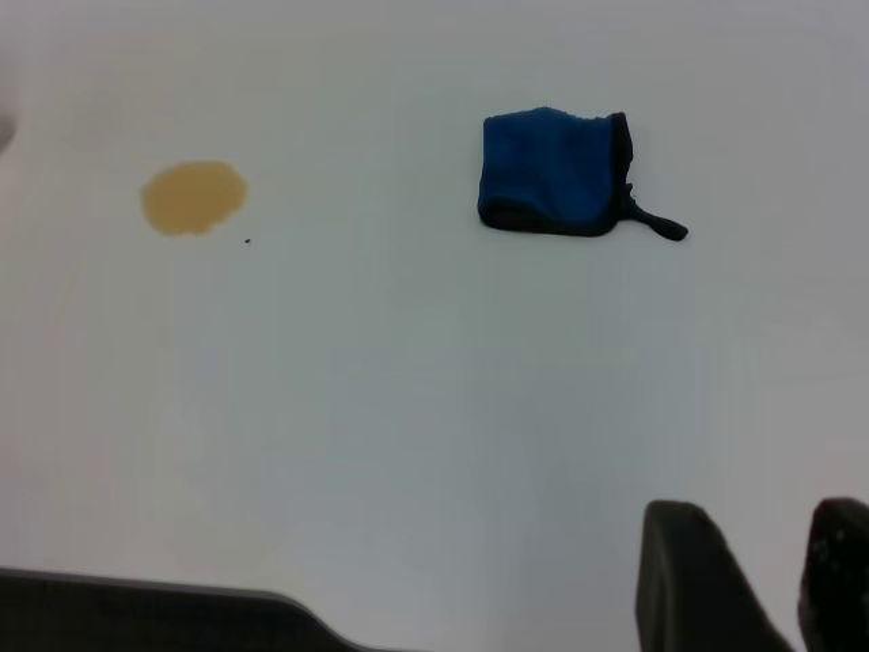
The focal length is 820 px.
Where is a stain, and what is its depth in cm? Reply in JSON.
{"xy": [194, 198], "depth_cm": 61.9}
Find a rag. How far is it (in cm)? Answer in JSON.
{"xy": [557, 169], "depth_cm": 61.4}
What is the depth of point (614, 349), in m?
0.551
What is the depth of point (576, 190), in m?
0.606
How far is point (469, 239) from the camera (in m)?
0.598
